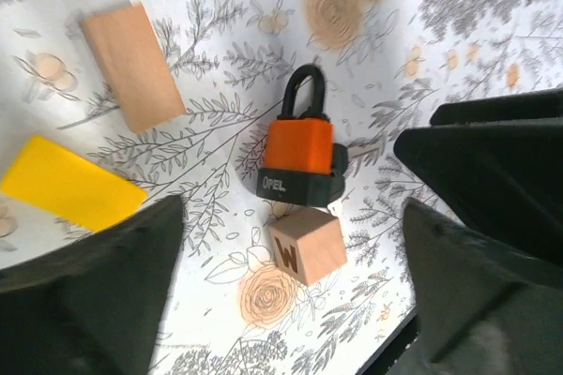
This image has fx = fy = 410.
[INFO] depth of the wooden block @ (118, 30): 16 cm
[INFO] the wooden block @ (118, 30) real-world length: 5 cm
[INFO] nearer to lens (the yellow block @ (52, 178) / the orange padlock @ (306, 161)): The yellow block
